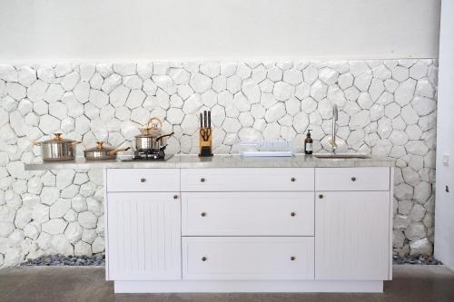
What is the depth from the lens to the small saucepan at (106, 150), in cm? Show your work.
Opposite edges: (83, 150), (129, 149)
Actual size across the view ≈ 36.6 cm
Size in the image = √((129 − 83)² + (150 − 149)²) = 46 px
Focal length ≈ 390 px
Depth = focal length × actual size ÷ size in the image = 390 × 36.6 ÷ 46 = 310.3 cm
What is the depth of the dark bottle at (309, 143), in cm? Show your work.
Opposite edges: (308, 129), (308, 154)
Actual size across the view ≈ 21.7 cm
Size in the image = 154 − 129 = 25 px
Depth = focal length × actual size ÷ size in the image = 390 × 21.7 ÷ 25 = 338.5 cm
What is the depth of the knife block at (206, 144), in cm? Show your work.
Opposite edges: (206, 127), (205, 157)
Actual size across the view ≈ 25.2 cm
Size in the image = √((206 − 205)² + (157 − 127)²) = 30 px
Depth = focal length × actual size ÷ size in the image = 390 × 25.2 ÷ 30 = 327.6 cm
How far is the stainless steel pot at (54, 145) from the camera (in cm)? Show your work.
Opposite edges: (34, 143), (80, 143)
Actual size across the view ≈ 36.1 cm
Size in the image = 80 − 34 = 46 px
Depth = focal length × actual size ÷ size in the image = 390 × 36.1 ÷ 46 = 306.1 cm
